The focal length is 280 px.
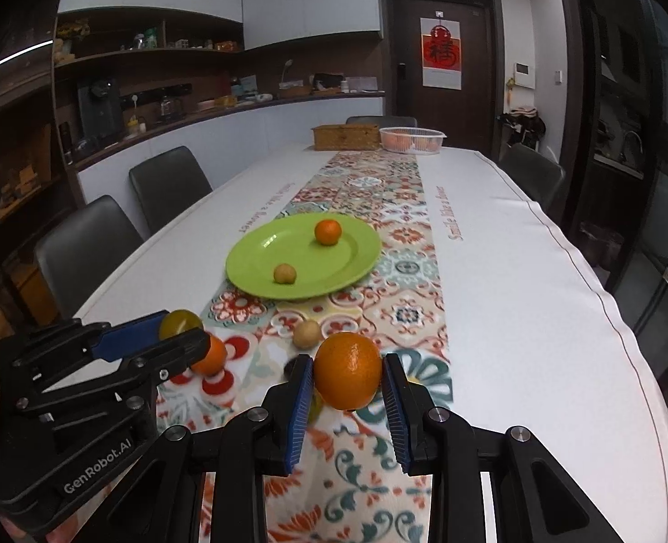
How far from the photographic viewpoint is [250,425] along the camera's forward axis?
0.067 meters

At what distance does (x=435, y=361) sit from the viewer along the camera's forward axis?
242mm

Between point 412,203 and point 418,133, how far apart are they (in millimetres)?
711

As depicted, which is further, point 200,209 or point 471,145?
point 471,145

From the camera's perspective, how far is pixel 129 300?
0.361 metres

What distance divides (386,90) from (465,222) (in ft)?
6.281

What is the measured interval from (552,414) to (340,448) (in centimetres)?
19.3

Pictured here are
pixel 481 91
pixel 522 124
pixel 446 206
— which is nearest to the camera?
pixel 446 206

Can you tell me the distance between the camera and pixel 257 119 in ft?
5.839

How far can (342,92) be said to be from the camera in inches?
71.68

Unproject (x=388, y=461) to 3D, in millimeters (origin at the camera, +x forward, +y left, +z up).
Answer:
(170, -39, -140)

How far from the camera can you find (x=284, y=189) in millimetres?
680

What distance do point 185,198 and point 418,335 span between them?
1.157 metres

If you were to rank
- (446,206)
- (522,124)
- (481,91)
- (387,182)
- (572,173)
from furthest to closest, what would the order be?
(481,91)
(522,124)
(572,173)
(387,182)
(446,206)

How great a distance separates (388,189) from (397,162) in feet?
0.948

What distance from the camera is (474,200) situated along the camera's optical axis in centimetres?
55.7

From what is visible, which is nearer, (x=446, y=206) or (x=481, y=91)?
(x=446, y=206)

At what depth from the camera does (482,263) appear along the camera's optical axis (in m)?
0.362

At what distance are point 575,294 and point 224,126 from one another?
1.775 meters

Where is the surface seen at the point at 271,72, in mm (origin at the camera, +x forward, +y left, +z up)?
(1894, 544, 1687)

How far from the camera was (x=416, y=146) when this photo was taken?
0.925 metres

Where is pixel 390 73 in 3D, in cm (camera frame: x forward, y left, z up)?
(181.2, -43.0, 160.4)

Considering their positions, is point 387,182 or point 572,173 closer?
point 387,182
